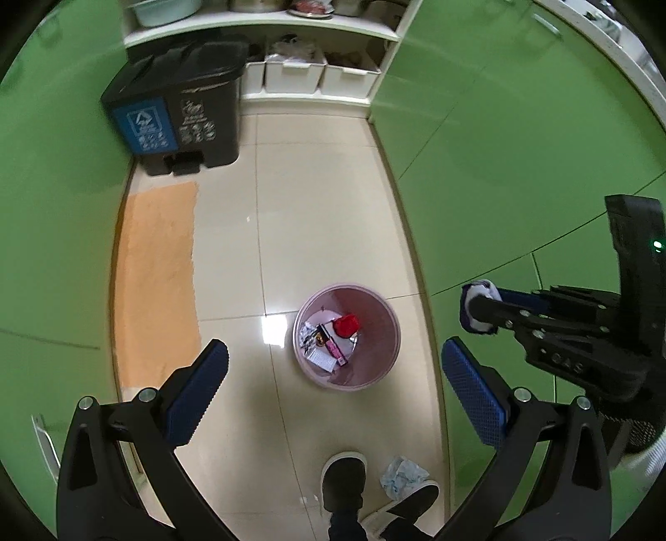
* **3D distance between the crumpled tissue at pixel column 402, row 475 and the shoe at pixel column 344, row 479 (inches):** 7.4
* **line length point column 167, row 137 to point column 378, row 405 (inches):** 38.3
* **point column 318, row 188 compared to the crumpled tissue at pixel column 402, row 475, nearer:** crumpled tissue at pixel column 402, row 475
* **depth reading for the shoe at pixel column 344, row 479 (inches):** 19.6
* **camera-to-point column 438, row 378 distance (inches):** 27.2
